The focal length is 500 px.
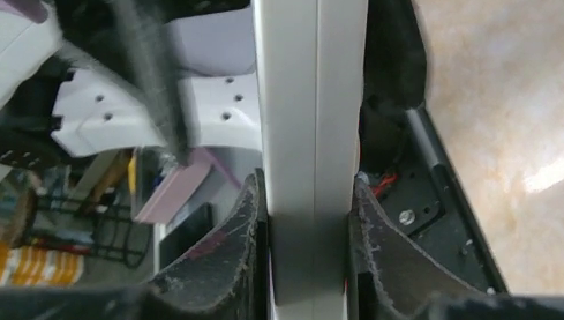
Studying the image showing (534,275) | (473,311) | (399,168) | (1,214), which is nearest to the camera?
(473,311)

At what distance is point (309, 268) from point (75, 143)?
383 mm

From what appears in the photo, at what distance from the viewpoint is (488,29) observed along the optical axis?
1.500 feet

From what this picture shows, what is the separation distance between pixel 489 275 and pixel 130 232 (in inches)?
117.51

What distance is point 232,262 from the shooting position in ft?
0.286

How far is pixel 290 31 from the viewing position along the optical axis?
0.086 metres

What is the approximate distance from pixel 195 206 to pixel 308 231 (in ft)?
2.515

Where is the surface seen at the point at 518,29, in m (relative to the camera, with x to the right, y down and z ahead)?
(0.216, -0.119, 0.430)

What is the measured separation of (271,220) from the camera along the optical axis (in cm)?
11.2

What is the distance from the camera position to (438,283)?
0.250 ft

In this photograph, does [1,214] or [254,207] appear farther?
[1,214]

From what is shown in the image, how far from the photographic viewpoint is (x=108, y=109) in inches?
17.21

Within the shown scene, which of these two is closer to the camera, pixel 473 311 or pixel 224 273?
pixel 473 311

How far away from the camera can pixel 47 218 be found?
3.272 metres

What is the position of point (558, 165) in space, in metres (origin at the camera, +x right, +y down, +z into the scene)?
(0.218, 0.005, 0.375)

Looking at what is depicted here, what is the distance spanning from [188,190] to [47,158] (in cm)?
42.3

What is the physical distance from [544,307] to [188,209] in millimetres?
871

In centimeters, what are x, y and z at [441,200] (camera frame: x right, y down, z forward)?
(14.8, 3.7, 45.5)

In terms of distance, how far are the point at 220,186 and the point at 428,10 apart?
433 mm

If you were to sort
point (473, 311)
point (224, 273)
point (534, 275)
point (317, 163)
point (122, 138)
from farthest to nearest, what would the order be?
point (122, 138), point (534, 275), point (317, 163), point (224, 273), point (473, 311)

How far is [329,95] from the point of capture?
0.094m

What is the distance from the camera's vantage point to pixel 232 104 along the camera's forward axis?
0.431 meters
